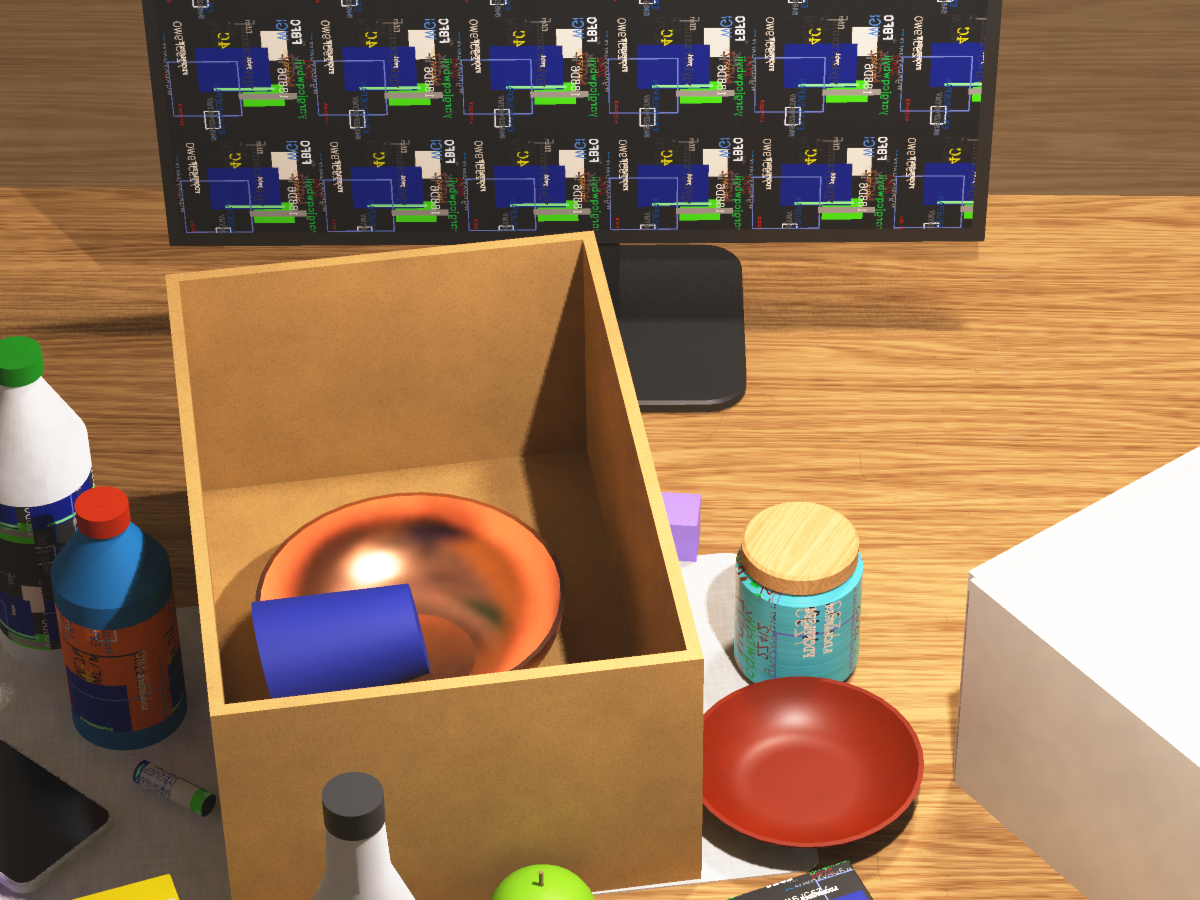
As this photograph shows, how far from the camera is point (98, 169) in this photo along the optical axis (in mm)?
3806

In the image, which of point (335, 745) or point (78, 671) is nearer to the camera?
point (335, 745)

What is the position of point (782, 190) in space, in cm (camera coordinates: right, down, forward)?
(11.7, -16.6, 225.7)

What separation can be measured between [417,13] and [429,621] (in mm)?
376

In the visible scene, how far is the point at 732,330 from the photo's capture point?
2.324 m

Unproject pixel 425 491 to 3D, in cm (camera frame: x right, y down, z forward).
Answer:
(-11.0, 2.6, 221.3)

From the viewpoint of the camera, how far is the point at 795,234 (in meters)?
2.281

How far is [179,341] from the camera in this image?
206.3cm

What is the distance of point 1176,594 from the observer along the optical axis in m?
1.908

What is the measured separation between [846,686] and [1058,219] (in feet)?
1.693

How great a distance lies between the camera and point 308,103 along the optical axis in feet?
7.267

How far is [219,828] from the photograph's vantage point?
199.8cm

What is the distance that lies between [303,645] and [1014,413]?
55.8cm

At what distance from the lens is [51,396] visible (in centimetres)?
200.6

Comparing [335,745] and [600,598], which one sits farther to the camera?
[600,598]

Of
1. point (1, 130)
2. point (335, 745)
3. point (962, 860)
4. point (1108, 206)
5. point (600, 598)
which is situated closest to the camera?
point (335, 745)

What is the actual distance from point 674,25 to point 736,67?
0.050m
